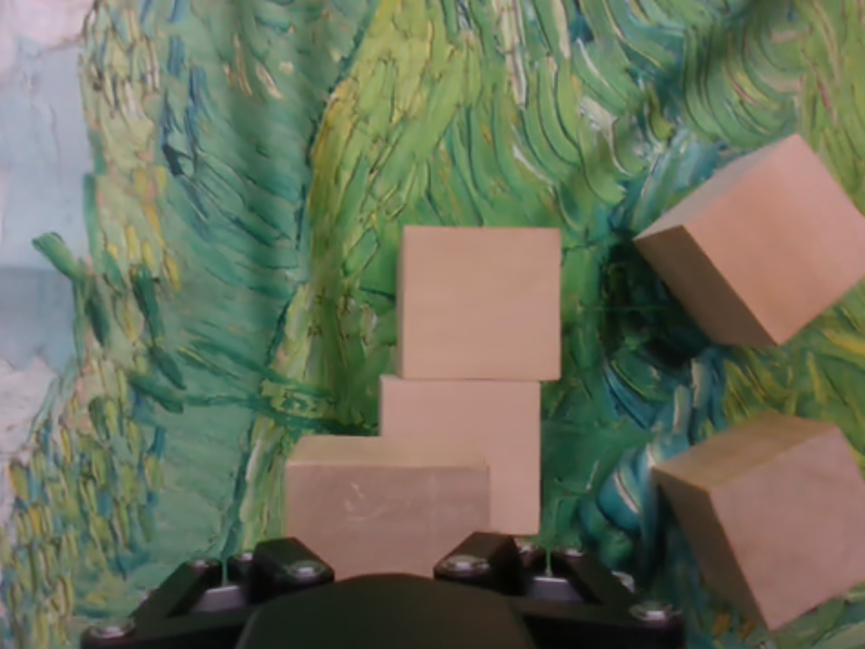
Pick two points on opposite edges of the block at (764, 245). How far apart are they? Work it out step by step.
Real span ≈ 7.6 cm
Edge pixels: (687, 308), (839, 187)
Span in the image = √((839 − 687)² + (308 − 187)²) = 194 px
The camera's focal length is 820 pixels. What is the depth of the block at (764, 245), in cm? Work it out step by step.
Depth = focal length × real span / span in the image = 820 × 7.6 / 194 = 32.1 cm
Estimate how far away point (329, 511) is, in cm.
22.6
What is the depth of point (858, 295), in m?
0.38
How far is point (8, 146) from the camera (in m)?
0.36
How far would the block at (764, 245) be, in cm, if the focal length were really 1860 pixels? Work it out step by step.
Depth = focal length × real span / span in the image = 1860 × 7.6 / 194 = 72.9 cm
